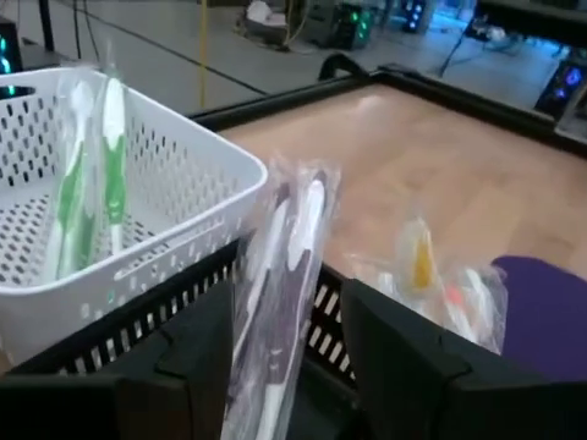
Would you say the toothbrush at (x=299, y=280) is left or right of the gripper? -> right
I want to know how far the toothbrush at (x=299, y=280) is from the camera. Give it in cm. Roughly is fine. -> 17
